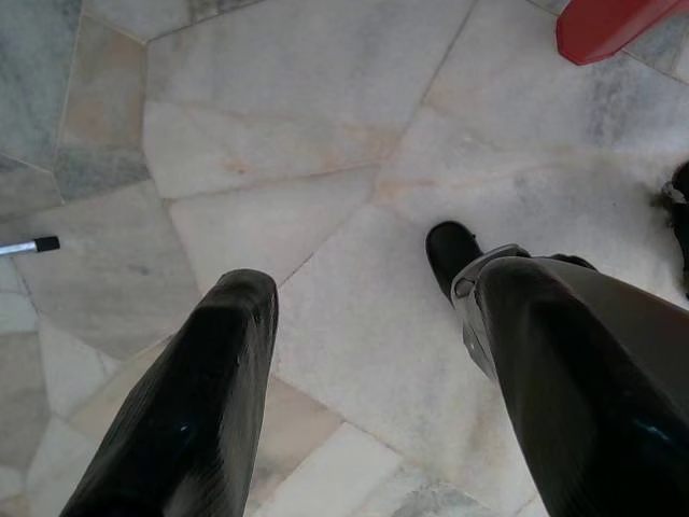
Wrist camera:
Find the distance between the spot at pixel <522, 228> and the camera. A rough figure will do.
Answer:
About 61 cm.
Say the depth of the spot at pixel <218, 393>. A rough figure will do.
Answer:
About 6 cm.
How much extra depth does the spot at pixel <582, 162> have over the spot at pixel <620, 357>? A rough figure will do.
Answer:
About 53 cm.
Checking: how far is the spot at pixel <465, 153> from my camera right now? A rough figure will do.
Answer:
About 60 cm.
